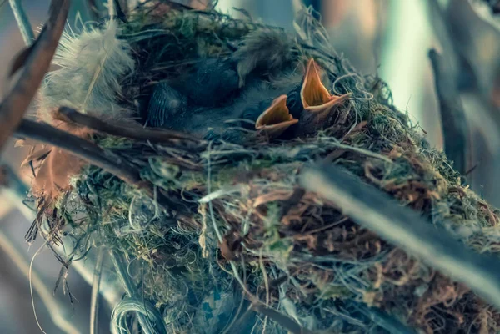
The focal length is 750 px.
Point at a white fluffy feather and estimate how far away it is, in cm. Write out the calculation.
Pixel: (87, 73)
Opposite edges: (46, 119), (117, 27)
Span in the image = sqrt((117 - 46)^2 + (119 - 27)^2) = 116 px
Physical span: about 4.8 cm
Depth = focal length * physical span / span in the image = 750 * 4.8 / 116 = 31.0 cm
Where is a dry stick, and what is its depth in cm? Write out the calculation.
Pixel: (91, 156)
Opposite edges: (22, 119), (179, 208)
Span in the image = sqrt((179 - 22)^2 + (208 - 119)^2) = 180 px
Physical span: about 6.0 cm
Depth = focal length * physical span / span in the image = 750 * 6.0 / 180 = 25.0 cm
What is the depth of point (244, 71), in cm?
34.4
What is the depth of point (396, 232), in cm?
23.3
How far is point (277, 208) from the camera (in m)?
0.25
